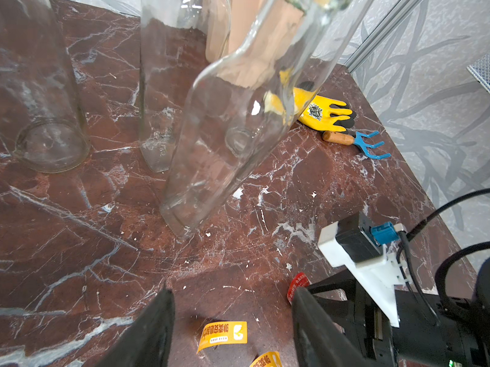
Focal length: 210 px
Give me the in-plane correction for aiming the gripper at the orange label at (224, 331).
A. left: 1 cm and down: 16 cm
B. left: 1 cm and up: 16 cm
=> A.
If the gripper moves 10 cm in the direction it points, is it still short of the orange label at (224, 331), or not?
A. No
B. Yes
=> A.
